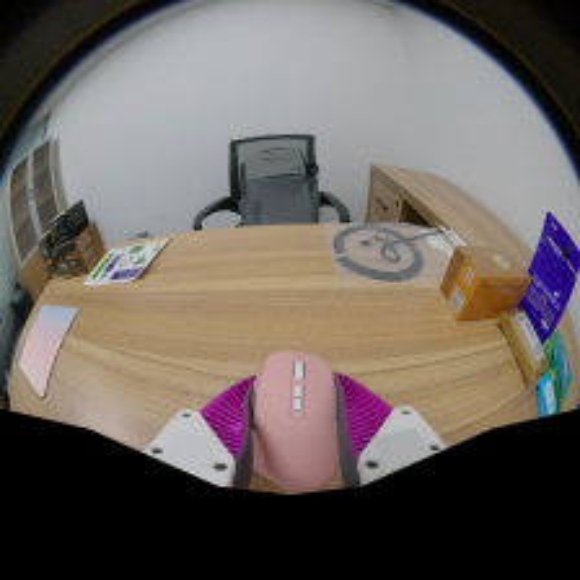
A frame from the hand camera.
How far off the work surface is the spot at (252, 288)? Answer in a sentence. Its height is 0.0 centimeters.
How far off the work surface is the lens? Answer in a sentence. It's 19.8 centimeters up.
